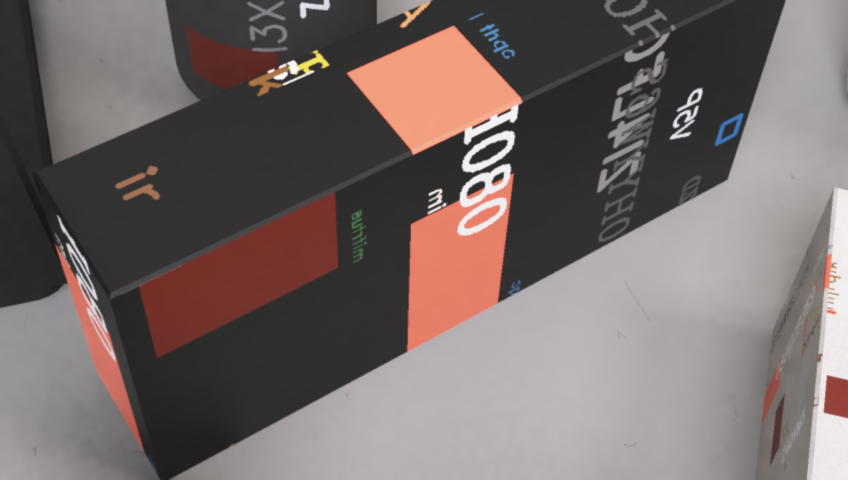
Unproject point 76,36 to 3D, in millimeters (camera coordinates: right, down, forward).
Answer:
(-110, -64, 424)

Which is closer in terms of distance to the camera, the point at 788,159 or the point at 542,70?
the point at 542,70

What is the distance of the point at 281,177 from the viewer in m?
0.285

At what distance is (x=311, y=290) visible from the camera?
307 millimetres

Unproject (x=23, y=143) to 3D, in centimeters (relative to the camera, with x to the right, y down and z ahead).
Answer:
(-11.4, -2.7, 38.1)

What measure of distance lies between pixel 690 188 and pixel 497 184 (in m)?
0.086

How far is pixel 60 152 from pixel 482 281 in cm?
13.5

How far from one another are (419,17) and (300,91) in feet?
0.119

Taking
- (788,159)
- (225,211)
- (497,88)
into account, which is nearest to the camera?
(225,211)

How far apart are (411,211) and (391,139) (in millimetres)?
22

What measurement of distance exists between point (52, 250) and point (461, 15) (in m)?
0.116

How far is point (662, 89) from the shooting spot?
334 mm

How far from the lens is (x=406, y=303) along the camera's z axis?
0.336 m

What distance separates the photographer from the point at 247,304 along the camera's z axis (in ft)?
0.971

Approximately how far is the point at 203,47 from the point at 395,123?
0.104 metres

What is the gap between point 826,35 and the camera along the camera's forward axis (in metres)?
0.433

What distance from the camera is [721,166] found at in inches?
15.16

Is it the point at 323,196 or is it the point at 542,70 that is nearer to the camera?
the point at 323,196

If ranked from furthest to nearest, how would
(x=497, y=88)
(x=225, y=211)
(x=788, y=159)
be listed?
(x=788, y=159) > (x=497, y=88) > (x=225, y=211)

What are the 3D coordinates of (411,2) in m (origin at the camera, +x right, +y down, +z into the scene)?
(-0.004, -0.077, 0.437)

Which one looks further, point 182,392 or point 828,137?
point 828,137

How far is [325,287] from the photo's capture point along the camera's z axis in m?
0.309

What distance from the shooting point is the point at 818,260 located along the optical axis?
312 mm
